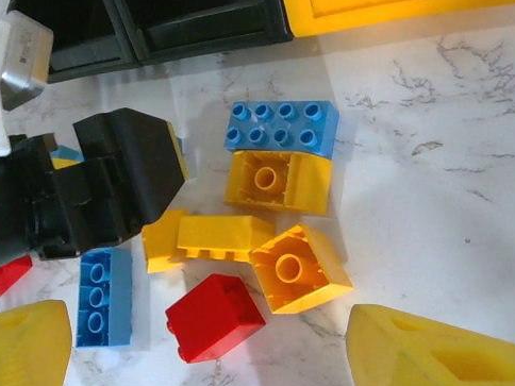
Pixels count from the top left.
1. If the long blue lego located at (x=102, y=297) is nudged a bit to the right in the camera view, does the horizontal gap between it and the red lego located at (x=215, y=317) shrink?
yes
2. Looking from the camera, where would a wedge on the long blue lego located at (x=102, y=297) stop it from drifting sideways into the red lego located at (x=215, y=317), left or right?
right
